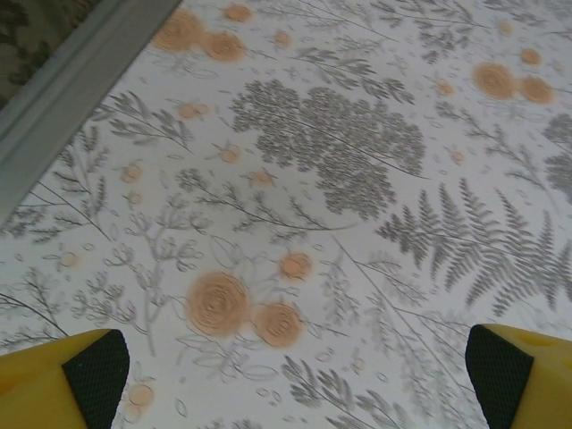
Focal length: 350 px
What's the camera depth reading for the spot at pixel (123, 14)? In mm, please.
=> Close to 280 mm.
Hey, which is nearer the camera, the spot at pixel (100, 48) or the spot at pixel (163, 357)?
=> That's the spot at pixel (163, 357).
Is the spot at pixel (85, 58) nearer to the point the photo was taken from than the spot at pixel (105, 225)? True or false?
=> false
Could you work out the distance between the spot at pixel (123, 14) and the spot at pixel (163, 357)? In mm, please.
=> They're about 265 mm apart.
